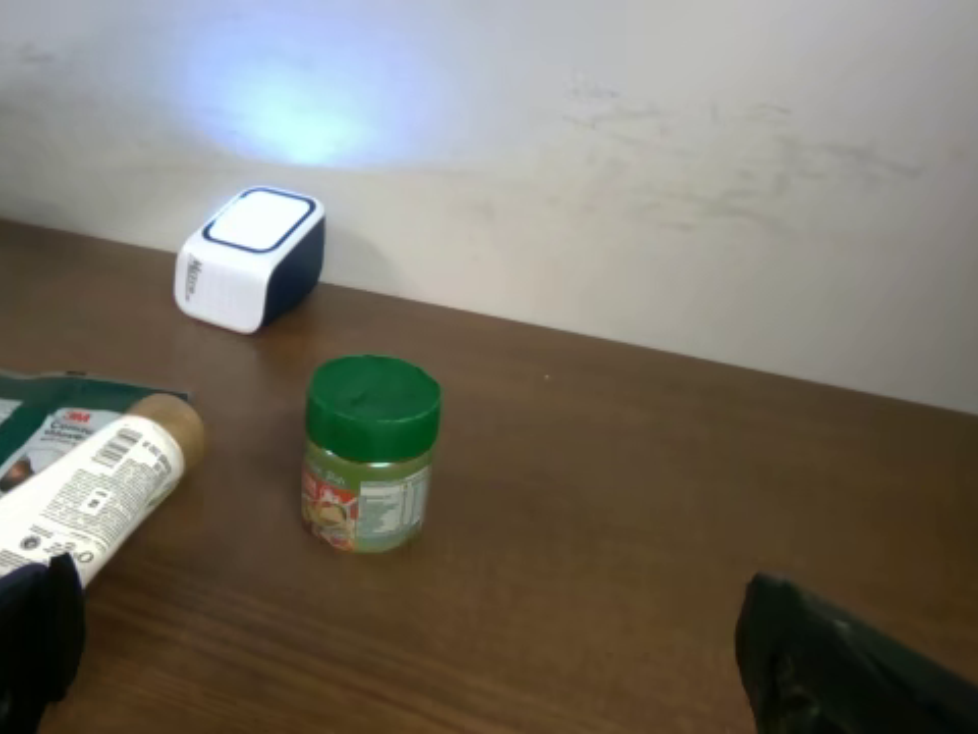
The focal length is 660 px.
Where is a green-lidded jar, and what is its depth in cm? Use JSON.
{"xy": [373, 396], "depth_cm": 31.7}
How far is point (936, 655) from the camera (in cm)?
32.0
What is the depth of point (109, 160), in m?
0.673
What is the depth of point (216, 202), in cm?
66.0
